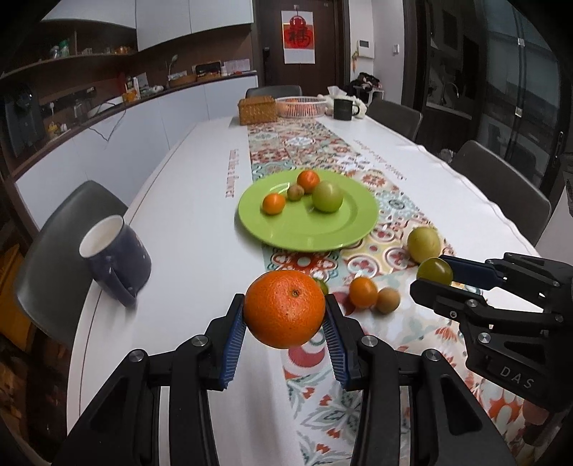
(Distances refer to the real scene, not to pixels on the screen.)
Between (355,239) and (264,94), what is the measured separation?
1287 millimetres

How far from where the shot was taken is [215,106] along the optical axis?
1555mm

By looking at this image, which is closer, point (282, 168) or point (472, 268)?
point (472, 268)

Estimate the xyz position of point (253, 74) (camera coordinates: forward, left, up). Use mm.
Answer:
(1436, 257, 1424)

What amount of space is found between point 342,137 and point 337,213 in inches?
17.21

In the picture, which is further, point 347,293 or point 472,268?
point 347,293

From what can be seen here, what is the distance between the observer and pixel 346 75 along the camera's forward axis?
5.657 ft

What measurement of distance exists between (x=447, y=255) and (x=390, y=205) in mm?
244

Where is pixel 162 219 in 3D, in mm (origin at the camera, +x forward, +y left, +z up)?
(362, 225, 44)

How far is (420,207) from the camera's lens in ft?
1.156

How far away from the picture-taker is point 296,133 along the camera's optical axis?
2.205 feet

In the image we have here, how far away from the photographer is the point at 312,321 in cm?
9.7

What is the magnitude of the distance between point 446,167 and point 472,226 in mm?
294

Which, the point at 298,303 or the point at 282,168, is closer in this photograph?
the point at 298,303

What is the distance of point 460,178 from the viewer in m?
0.448

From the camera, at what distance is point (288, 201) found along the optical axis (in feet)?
1.191

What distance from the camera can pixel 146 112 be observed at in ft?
3.884
